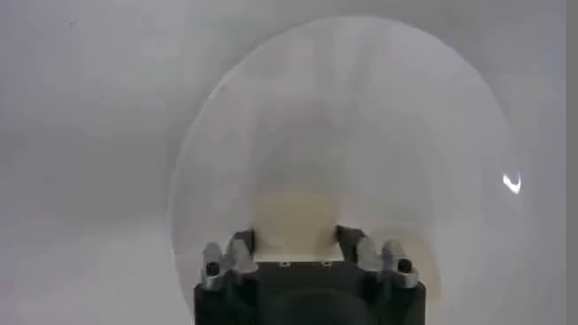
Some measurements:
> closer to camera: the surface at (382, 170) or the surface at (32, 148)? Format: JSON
{"estimate": "surface at (32, 148)"}
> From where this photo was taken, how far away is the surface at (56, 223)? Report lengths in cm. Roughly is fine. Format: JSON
{"estimate_cm": 20}
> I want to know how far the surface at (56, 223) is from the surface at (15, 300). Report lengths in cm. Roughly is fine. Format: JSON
{"estimate_cm": 6}
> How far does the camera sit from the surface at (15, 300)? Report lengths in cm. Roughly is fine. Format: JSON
{"estimate_cm": 20}
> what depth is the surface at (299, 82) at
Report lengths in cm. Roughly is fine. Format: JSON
{"estimate_cm": 23}
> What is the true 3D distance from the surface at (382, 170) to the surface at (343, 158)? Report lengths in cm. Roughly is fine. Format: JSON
{"estimate_cm": 4}
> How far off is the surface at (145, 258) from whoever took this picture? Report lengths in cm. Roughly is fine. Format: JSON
{"estimate_cm": 21}
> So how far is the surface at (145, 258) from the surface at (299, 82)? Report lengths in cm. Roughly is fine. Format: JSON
{"estimate_cm": 18}
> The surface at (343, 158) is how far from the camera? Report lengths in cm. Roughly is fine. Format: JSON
{"estimate_cm": 24}
